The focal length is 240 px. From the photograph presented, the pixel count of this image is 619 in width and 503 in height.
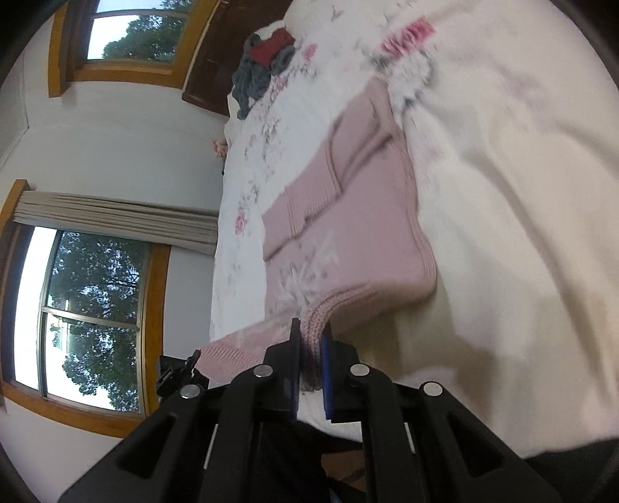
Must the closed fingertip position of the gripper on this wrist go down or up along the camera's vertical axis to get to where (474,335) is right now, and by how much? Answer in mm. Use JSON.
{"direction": "down", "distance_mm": 26}

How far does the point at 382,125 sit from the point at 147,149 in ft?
7.16

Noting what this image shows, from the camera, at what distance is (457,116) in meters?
0.18

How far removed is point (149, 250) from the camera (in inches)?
60.27

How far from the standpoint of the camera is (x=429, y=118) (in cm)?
21.7

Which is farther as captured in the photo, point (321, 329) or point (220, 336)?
point (220, 336)

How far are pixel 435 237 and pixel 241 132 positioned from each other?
4.552 feet

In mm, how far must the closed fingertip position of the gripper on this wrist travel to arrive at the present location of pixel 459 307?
145

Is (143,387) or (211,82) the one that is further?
(211,82)

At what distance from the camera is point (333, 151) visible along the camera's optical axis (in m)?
0.42

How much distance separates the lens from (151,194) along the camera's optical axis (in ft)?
5.01

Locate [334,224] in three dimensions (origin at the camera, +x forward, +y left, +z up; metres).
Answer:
(0.388, -0.040, 0.065)

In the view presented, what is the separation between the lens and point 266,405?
0.233ft

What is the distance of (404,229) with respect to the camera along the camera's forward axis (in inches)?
9.89

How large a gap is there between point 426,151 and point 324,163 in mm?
251

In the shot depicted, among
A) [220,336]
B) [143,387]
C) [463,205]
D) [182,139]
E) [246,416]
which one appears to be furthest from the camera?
[182,139]

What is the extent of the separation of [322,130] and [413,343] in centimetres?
48.2

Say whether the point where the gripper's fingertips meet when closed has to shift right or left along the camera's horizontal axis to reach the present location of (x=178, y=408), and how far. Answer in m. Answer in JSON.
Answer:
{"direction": "left", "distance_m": 0.047}

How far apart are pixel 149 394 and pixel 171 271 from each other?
94.7 centimetres

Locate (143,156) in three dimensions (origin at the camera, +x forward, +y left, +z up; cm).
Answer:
(153.6, 145.2, 93.7)

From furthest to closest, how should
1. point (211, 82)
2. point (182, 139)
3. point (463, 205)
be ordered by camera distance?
1. point (182, 139)
2. point (211, 82)
3. point (463, 205)

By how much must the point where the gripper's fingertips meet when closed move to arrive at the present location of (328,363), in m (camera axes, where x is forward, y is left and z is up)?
(-0.037, -0.006, -0.005)

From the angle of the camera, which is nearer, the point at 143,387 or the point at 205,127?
the point at 143,387

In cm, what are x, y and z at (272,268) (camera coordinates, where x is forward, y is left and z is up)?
(58.6, 9.3, -1.2)

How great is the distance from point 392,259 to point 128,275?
1.86 metres

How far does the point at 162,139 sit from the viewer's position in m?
1.69

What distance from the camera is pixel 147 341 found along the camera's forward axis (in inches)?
52.35
